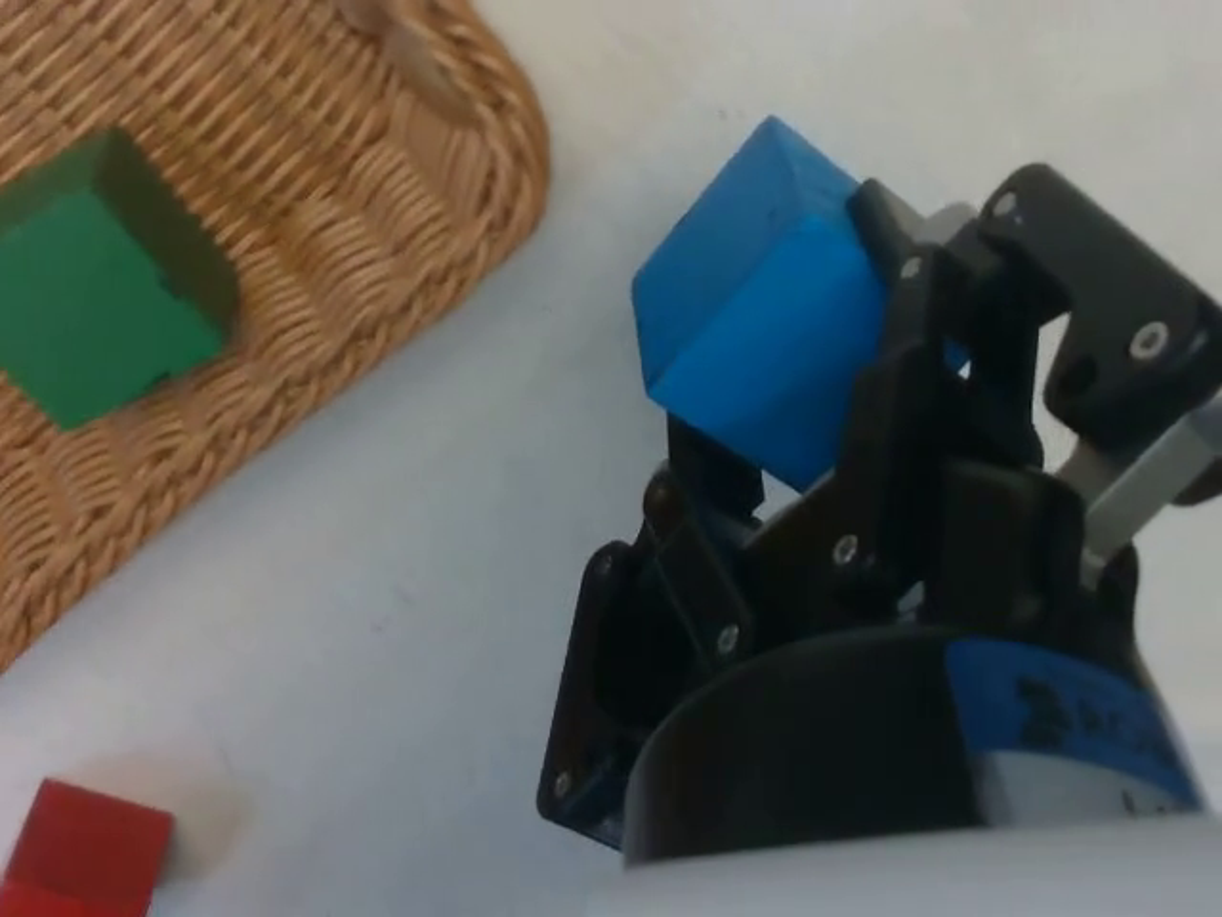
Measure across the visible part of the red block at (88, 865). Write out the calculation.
Real size: about 4.8 cm
Edges: (18, 845), (156, 885)
Size in pixels = sqrt((156 - 18)^2 + (885 - 845)^2) = 144 px
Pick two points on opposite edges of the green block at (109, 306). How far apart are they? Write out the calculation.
Real size: about 6.3 cm
Edges: (32, 171), (154, 383)
Size in pixels = sqrt((154 - 32)^2 + (383 - 171)^2) = 245 px
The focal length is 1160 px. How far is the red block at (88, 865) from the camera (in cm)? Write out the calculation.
Depth = focal length * real size / size in pixels = 1160 * 4.8 / 144 = 38.7 cm
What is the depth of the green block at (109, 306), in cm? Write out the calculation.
Depth = focal length * real size / size in pixels = 1160 * 6.3 / 245 = 29.8 cm
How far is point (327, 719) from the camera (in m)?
0.437
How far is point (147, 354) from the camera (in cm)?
29.0
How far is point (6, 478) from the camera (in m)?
0.349
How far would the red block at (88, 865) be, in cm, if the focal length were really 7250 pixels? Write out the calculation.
Depth = focal length * real size / size in pixels = 7250 * 4.8 / 144 = 241.7 cm
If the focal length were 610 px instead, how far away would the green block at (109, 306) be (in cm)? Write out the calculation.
Depth = focal length * real size / size in pixels = 610 * 6.3 / 245 = 15.7 cm
